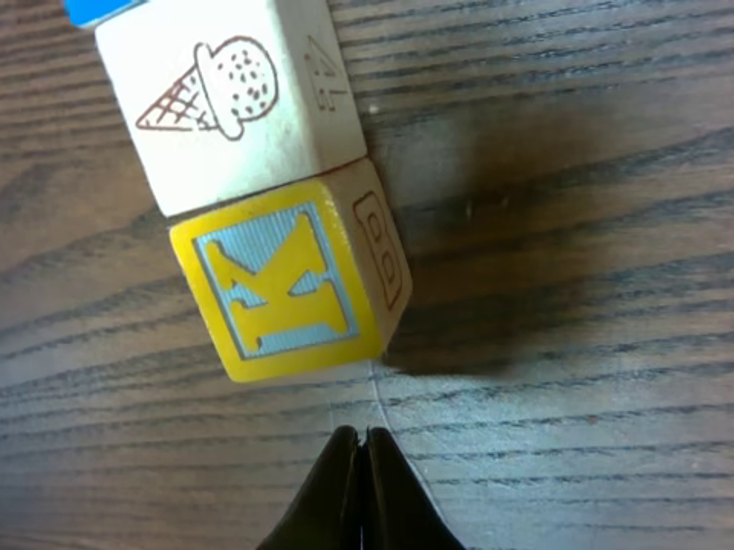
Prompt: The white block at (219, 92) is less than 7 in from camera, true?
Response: Yes

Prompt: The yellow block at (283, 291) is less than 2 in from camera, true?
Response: No

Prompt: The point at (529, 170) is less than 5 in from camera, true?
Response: Yes

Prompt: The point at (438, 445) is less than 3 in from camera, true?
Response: No

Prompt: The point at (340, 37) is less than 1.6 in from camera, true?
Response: No

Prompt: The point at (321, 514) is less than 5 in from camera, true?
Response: Yes

